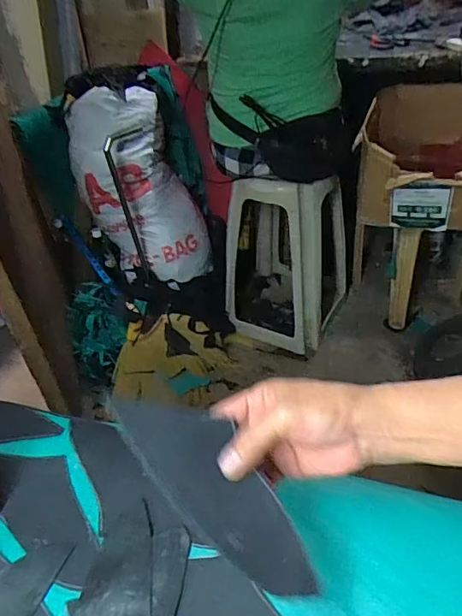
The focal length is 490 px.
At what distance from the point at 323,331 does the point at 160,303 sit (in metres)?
0.560

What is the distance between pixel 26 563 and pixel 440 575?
33.8 cm

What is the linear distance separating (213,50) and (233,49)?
7.8 cm

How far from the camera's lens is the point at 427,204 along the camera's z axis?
3.984 feet

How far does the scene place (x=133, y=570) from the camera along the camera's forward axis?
1.308 ft

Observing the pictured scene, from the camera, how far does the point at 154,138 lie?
1685 mm

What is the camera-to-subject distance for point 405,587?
14.63 inches

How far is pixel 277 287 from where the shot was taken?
186.6cm

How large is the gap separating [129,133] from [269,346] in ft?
2.719

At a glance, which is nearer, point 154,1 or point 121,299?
point 121,299

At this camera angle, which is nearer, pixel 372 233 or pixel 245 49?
pixel 245 49

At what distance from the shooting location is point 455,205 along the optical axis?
1.180 metres

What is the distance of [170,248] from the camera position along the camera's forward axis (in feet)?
5.675

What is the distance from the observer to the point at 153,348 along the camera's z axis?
5.181 ft

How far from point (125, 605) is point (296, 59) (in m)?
1.131

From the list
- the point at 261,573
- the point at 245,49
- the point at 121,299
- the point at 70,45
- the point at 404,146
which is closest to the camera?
the point at 261,573

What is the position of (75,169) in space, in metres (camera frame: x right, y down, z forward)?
(-0.531, -0.473, 1.685)

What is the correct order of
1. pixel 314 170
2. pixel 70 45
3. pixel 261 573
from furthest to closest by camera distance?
1. pixel 70 45
2. pixel 314 170
3. pixel 261 573

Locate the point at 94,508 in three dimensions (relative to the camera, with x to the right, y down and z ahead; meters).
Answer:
(-0.124, 0.183, 0.448)

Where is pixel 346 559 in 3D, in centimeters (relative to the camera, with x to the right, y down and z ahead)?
(9.1, 19.7, 38.7)

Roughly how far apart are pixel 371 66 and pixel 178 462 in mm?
1378

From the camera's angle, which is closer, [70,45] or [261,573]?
[261,573]

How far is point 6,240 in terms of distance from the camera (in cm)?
152.3
